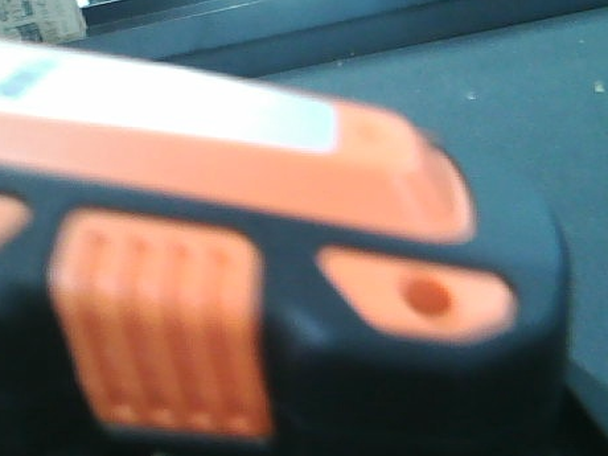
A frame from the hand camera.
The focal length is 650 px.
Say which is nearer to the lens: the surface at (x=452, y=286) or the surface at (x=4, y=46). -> The surface at (x=452, y=286)
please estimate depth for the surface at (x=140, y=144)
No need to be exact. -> Approximately 0.07 metres
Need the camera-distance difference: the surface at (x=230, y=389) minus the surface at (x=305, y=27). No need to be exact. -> Approximately -0.63 metres
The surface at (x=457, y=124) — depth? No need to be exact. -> Approximately 0.50 metres
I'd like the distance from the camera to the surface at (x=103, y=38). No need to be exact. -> Approximately 0.73 metres
